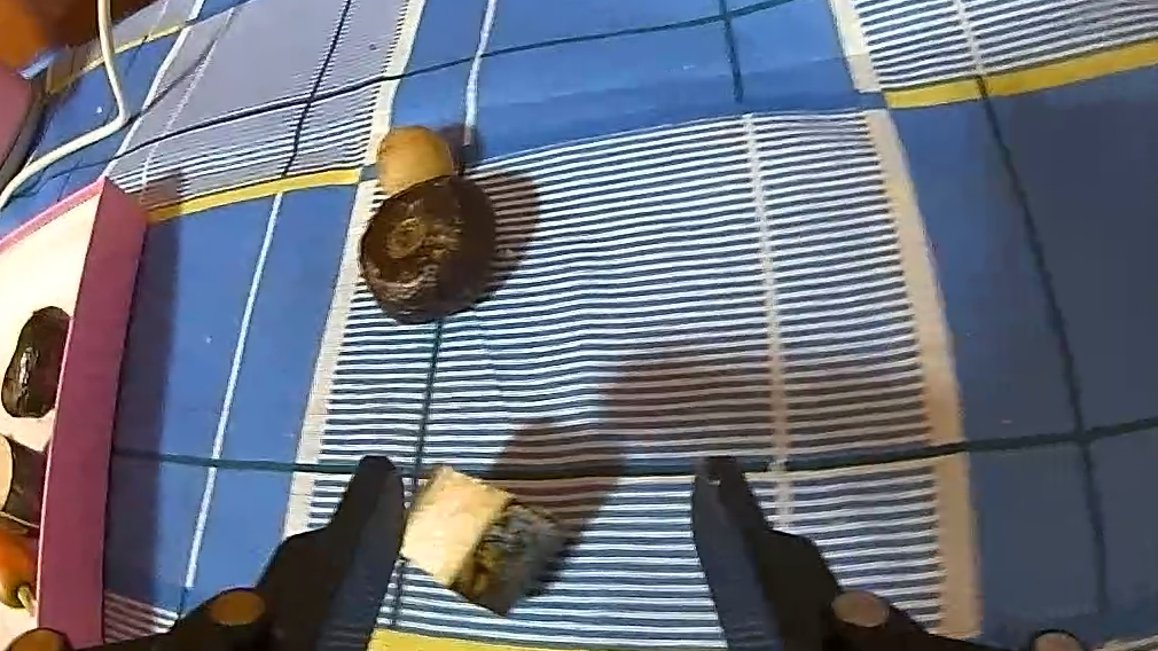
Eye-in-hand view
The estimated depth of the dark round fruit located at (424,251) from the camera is 0.19m.
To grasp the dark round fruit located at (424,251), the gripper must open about 0.04m.
